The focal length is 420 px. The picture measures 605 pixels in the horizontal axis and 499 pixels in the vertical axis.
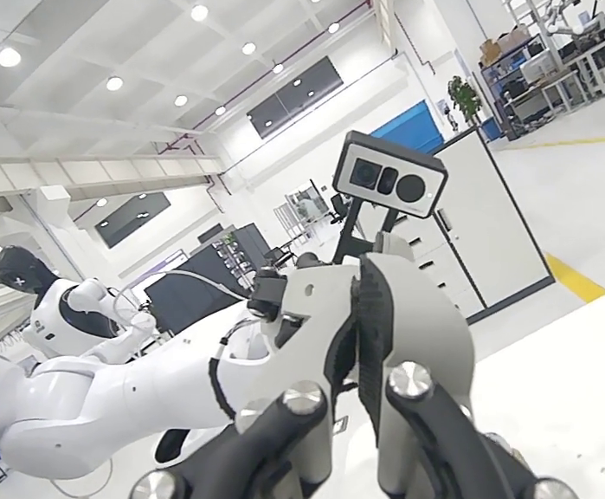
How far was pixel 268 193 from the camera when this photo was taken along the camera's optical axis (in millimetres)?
6906

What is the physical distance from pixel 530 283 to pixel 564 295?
18.1 centimetres

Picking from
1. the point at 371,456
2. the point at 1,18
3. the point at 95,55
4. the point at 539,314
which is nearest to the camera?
the point at 371,456

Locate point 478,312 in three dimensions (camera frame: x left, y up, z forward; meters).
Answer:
(-0.919, -0.316, 2.064)

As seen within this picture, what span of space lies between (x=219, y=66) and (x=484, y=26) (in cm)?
390.4

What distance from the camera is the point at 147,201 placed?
7.084 m

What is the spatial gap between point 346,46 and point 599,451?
728.5cm

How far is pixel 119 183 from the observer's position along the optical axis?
6855 millimetres

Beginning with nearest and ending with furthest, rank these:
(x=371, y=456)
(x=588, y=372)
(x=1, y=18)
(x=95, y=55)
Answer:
(x=588, y=372) < (x=371, y=456) < (x=1, y=18) < (x=95, y=55)

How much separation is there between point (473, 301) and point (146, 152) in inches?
267.86

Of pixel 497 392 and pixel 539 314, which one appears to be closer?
pixel 497 392

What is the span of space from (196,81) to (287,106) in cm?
147.7

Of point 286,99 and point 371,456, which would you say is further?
point 286,99

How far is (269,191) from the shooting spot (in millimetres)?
6901

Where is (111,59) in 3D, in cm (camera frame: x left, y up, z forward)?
(238.2, 239.0, 537.8)

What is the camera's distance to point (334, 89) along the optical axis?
6732mm

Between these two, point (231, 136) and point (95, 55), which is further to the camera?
point (231, 136)

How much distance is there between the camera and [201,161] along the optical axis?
7.360 metres

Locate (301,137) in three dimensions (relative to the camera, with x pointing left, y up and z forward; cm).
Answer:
(-1.8, 180.9, 676.1)

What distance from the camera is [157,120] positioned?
7113 mm

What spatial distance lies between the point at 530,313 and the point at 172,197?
6.161 m

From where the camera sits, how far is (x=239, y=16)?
5968 mm

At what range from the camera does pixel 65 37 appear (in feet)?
14.891
